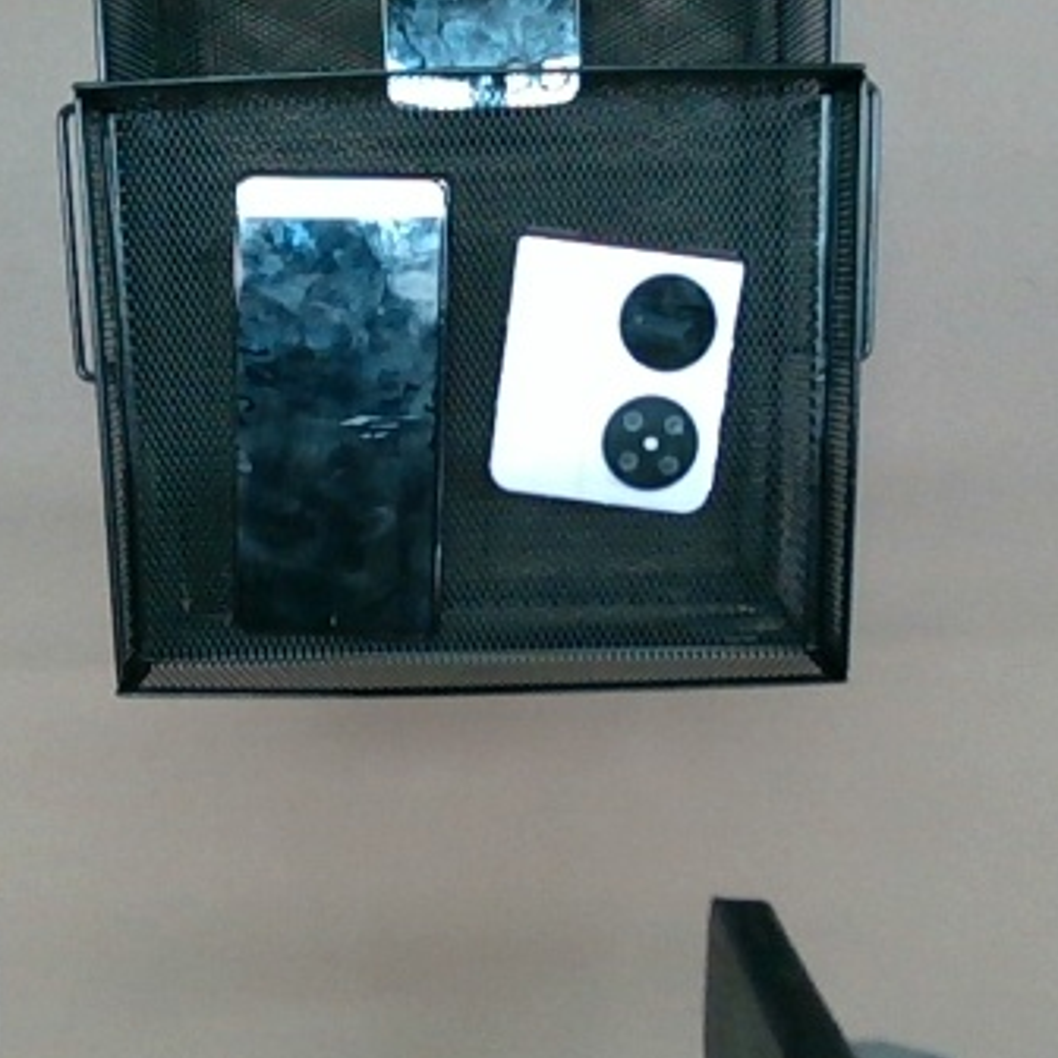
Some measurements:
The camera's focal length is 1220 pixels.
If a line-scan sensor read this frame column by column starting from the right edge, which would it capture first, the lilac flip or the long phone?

the lilac flip

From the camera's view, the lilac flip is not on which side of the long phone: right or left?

left

